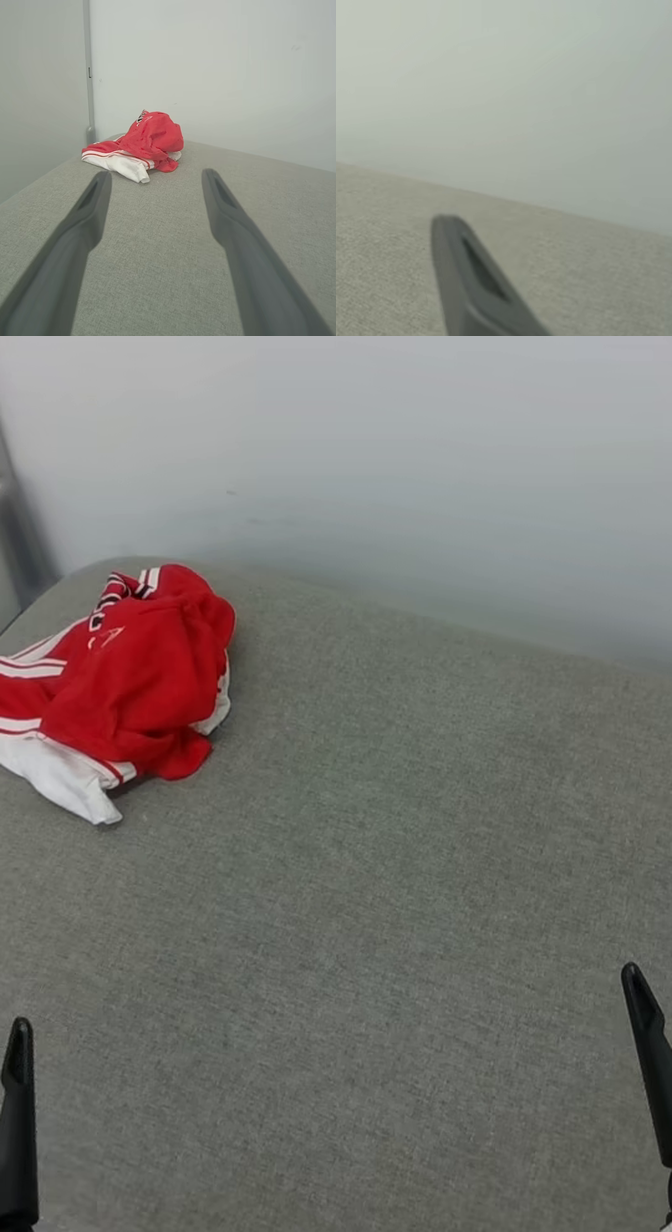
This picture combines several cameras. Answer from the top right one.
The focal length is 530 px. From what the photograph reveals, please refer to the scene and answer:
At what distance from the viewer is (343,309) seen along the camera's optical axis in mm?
305

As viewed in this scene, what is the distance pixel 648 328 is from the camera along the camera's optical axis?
32.2cm

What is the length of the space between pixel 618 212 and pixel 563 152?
0.089 m

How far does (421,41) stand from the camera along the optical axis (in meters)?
0.683

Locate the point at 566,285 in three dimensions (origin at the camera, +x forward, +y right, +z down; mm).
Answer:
(357, 38, 74)

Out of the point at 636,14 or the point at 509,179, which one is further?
the point at 509,179

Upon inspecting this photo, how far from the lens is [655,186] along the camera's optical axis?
2.062ft

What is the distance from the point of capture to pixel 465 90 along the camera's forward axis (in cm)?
68.0

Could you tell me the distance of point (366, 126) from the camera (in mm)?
769

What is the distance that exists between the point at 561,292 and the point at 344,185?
0.242 meters

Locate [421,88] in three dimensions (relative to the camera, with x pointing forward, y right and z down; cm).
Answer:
(70.5, -10.7, -10.7)

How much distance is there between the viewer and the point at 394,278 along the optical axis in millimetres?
342

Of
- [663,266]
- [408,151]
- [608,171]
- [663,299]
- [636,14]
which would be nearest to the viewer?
[663,299]

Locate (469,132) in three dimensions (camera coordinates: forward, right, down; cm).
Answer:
(69.7, -4.4, -4.7)

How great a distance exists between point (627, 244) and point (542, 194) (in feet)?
0.862

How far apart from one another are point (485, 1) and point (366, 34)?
0.179 metres

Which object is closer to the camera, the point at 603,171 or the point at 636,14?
the point at 636,14

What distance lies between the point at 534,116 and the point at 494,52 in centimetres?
8.7

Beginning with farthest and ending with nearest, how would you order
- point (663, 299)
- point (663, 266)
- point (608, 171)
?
point (608, 171) > point (663, 266) > point (663, 299)

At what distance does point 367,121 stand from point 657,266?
1.603 feet

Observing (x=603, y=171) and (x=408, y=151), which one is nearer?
(x=603, y=171)

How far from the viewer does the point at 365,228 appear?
0.403 meters

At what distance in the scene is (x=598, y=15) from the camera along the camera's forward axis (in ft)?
1.952
